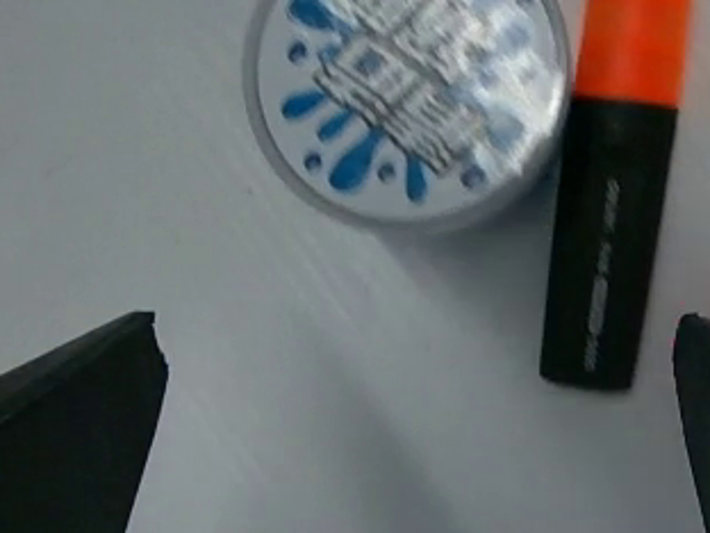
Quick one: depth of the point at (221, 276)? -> 25 cm
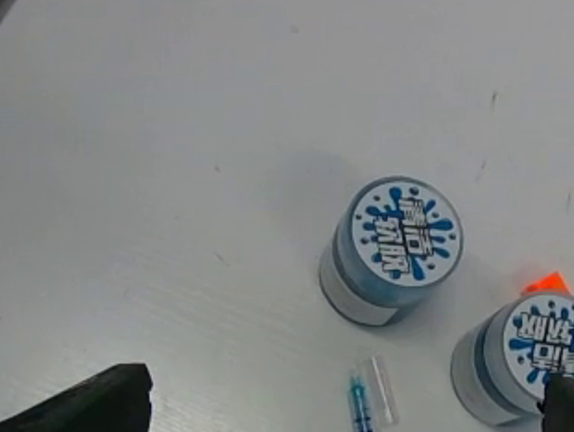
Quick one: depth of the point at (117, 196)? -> 43 cm
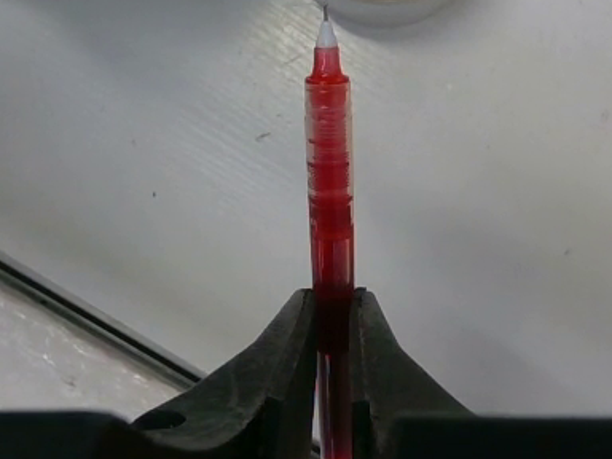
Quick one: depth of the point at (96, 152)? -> 29 cm
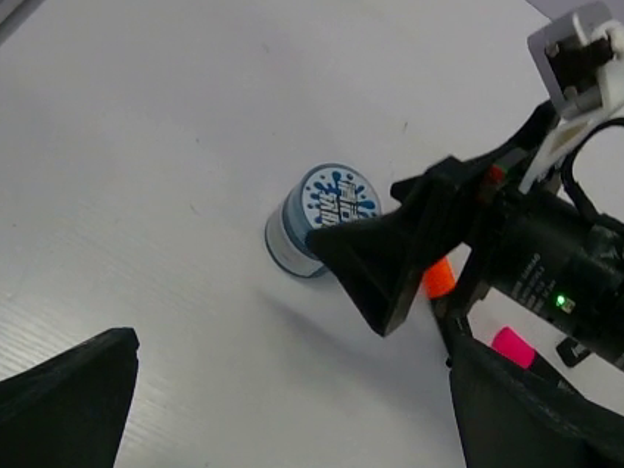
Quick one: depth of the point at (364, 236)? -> 30 cm
